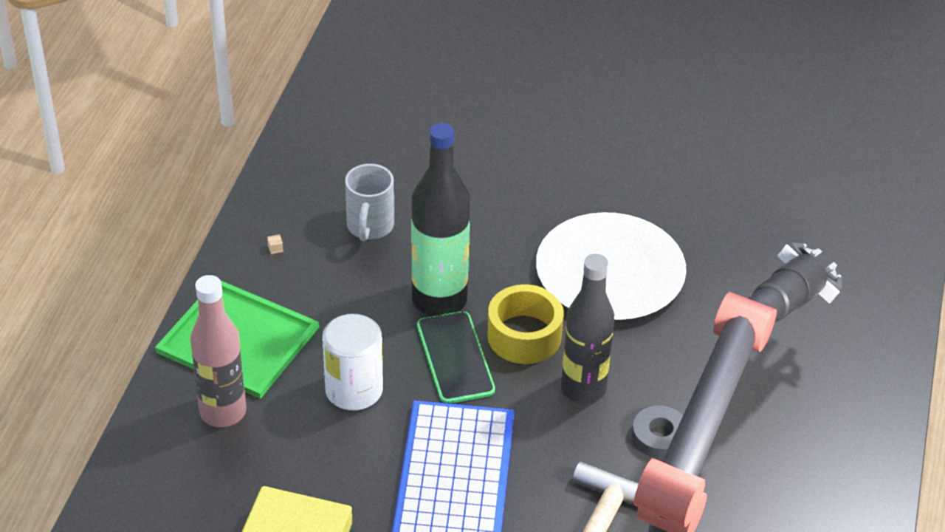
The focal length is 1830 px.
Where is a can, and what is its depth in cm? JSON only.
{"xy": [353, 361], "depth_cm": 229.0}
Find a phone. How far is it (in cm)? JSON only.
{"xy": [455, 357], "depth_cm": 241.8}
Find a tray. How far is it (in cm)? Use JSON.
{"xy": [258, 333], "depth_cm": 244.8}
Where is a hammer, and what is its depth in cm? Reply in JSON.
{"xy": [610, 495], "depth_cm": 224.2}
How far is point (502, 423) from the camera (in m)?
2.329
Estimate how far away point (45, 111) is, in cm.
375.0
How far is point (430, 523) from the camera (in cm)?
221.7
